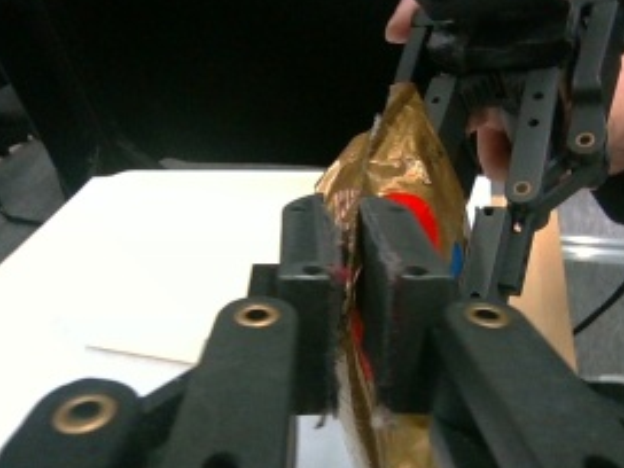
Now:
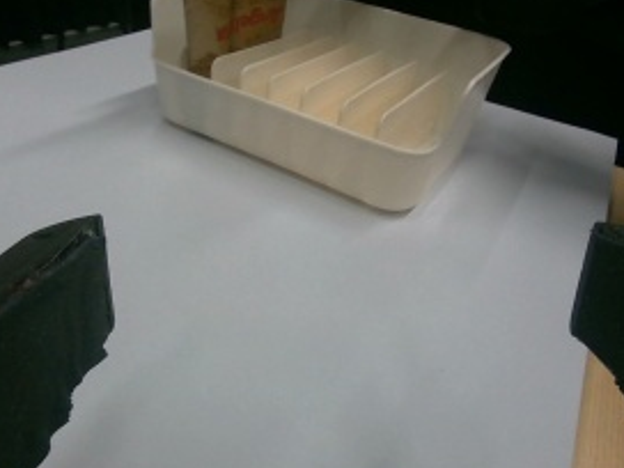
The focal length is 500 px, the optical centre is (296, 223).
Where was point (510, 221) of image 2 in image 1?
hidden
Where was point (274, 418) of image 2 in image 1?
out of view
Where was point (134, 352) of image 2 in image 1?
out of view
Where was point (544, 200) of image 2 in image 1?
hidden
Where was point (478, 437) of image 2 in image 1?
out of view
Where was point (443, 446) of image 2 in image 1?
out of view
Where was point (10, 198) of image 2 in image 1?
out of view
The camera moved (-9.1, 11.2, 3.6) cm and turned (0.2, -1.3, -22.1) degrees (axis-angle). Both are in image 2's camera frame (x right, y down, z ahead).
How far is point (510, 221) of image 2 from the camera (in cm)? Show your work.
In image 1: hidden, so can't triangulate
Estimated depth ≈ 33.5 cm
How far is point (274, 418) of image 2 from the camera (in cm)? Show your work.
In image 1: out of view, so can't triangulate
Estimated depth ≈ 19.8 cm
